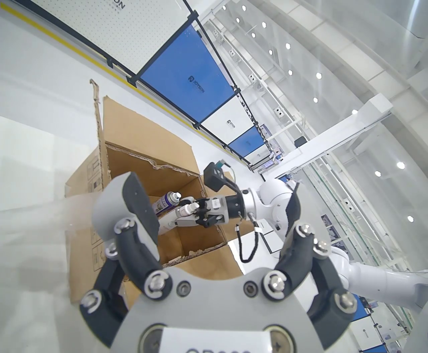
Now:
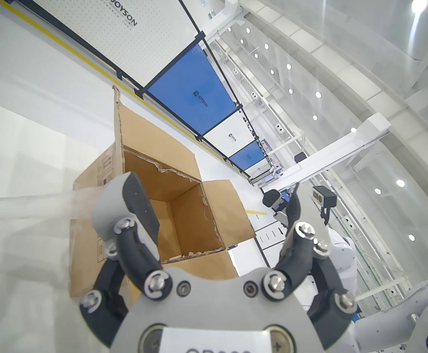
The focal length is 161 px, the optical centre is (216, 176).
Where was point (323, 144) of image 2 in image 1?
[323, 127]
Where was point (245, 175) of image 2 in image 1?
[245, 162]
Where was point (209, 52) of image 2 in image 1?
[203, 33]
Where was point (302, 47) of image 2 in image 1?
[301, 25]
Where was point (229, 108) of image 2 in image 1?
[227, 92]
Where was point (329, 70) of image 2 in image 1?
[330, 49]
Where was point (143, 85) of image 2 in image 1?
[136, 72]
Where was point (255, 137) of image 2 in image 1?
[254, 122]
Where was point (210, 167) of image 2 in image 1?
[208, 156]
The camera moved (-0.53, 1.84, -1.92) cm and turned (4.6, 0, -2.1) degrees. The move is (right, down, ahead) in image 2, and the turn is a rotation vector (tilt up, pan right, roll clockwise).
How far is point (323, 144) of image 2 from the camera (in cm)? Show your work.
In image 1: (323, 127)
Lens distortion: small
With the camera's turn undone = (323, 127) rotated by (-4.6, 0, 2.1) degrees = (322, 145)
Disparity in x = 322 − 323 = -1 px, too small to triangulate
Depth by eye ≈ 591.2 cm
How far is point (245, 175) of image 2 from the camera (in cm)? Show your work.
In image 1: (245, 162)
Lens distortion: small
With the camera's turn undone = (245, 162) rotated by (-4.6, 0, 2.1) degrees = (245, 176)
Disparity in y = 176 − 175 = 1 px, too small to triangulate
Depth by eye ≈ 572.6 cm
